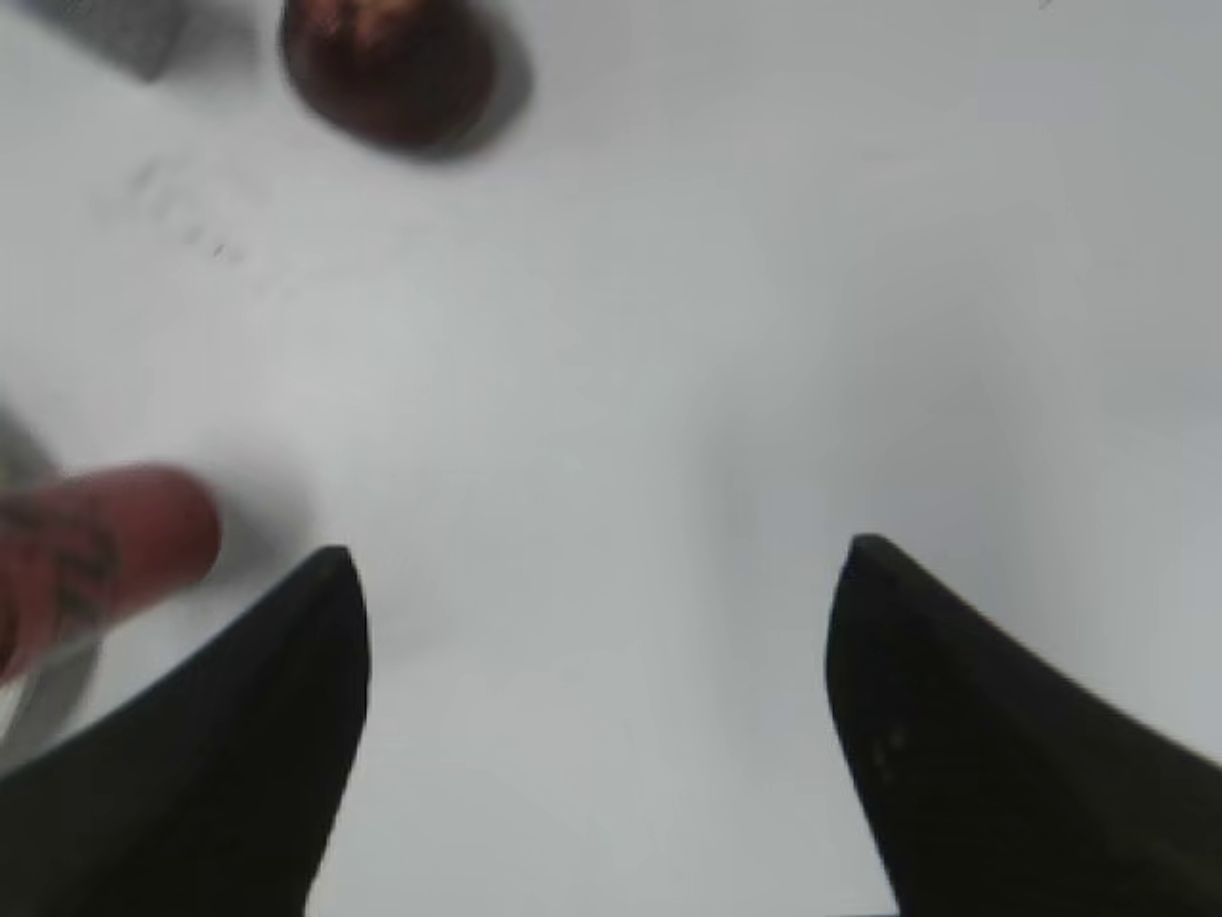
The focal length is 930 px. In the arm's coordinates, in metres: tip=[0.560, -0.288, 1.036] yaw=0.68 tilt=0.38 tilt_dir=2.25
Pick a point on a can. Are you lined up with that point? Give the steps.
Can: pixel (92, 554)
Going straight down, the gripper lands at: (594, 461)
Error right in the image ≈ -0.154 m
Error up in the image ≈ -0.021 m
Image right, in the arm's axes = (cos(yaw), sin(yaw)) = (cos(0.68), sin(0.68)) = (0.778, 0.629)
Image up, in the arm's axes = (-sin(yaw), cos(yaw)) = (-0.629, 0.778)
Move = error right × image right + error up × image up = -0.154 × (0.778, 0.629) + (-0.021) × (-0.629, 0.778) = (-0.107, -0.113) m
New position = tip + move = (0.560, -0.288) + (-0.107, -0.113) = (0.453, -0.401) m
Distance to move = √((-0.107)² + (-0.113)²) = 0.156 m
Lined up (within 0.02 m)? 0.156 ≥ 0.02, so no
